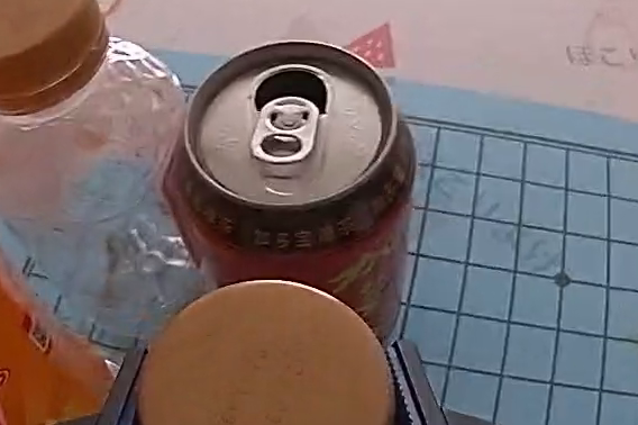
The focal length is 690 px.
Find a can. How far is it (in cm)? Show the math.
Pixel: (294, 157)
Endpoints: (181, 134), (409, 209)
Apparent size = √((409 - 181)² + (209 - 134)²) = 240 px
Real size ≈ 6.1 cm
Distance = focal length · real size / apparent size = 690 · 6.1 / 240 = 17.5 cm
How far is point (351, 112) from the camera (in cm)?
17.4
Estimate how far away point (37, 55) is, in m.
0.152
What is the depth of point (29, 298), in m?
0.155
